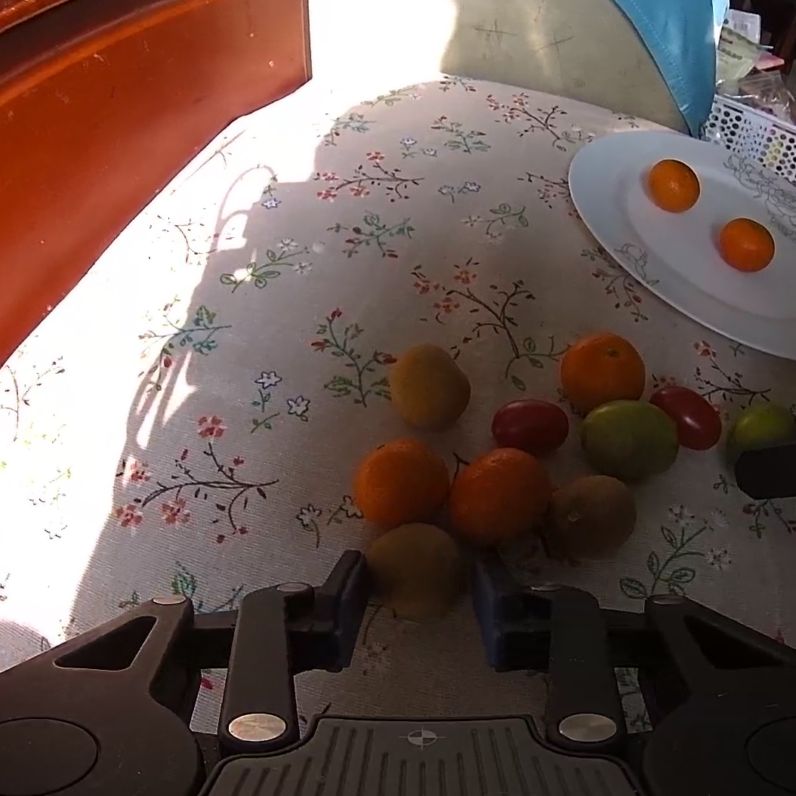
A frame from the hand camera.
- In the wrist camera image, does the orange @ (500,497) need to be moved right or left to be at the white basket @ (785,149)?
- right
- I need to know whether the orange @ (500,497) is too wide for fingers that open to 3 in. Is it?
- nope
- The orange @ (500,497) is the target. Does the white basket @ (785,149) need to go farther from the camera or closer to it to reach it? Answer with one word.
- closer
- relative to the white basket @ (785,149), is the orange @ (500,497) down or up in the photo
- down
